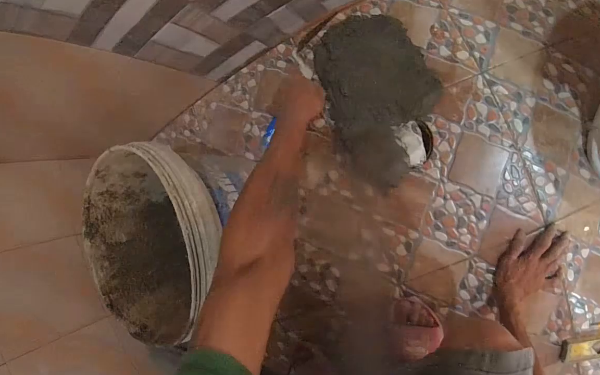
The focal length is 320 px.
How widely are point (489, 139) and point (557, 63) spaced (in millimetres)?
204

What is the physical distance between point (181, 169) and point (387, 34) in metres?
0.417

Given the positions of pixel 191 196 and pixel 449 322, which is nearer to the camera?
pixel 191 196

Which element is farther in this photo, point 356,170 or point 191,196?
point 356,170

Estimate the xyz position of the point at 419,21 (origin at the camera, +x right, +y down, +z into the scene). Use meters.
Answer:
(0.205, -0.313, 0.508)

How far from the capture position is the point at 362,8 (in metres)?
0.552

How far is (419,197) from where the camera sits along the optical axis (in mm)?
532

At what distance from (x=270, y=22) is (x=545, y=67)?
512mm

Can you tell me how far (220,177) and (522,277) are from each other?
53.9 cm

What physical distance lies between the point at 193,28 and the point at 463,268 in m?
0.637

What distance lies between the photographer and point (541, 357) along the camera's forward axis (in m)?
0.432

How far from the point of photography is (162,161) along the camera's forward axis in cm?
37.8

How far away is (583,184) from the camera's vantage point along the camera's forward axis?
15.56 inches

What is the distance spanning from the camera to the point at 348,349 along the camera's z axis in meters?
0.612

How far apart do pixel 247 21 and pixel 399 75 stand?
29.4 cm

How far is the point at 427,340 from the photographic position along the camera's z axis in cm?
53.9

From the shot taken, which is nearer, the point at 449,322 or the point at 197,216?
the point at 197,216

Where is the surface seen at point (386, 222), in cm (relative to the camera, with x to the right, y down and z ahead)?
(15.4, 6.3, 55.9)

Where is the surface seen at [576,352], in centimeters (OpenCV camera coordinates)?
(53.5, 33.5, 39.7)

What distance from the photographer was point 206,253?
37.0 cm

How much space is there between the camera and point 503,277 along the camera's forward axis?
46.9 cm
